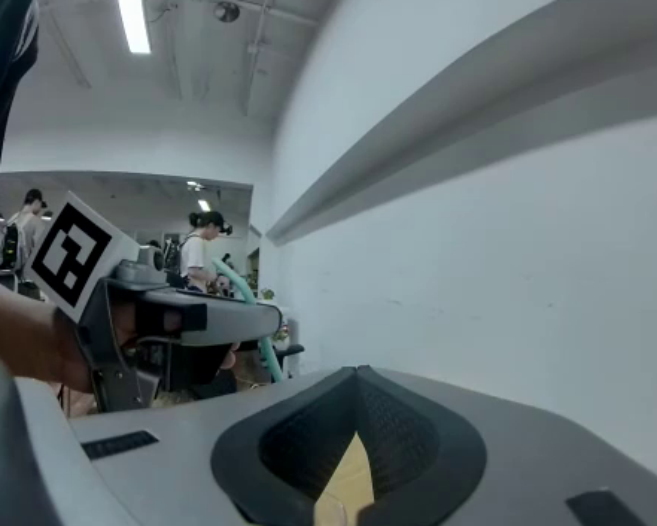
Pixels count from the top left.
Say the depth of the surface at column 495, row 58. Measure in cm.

25.1 cm

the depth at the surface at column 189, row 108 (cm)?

238.2 cm

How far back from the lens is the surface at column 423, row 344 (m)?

0.581 m

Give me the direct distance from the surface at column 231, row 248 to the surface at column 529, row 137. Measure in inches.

268.1 in

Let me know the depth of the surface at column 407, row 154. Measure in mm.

651 mm

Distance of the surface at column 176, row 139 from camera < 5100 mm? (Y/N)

Y

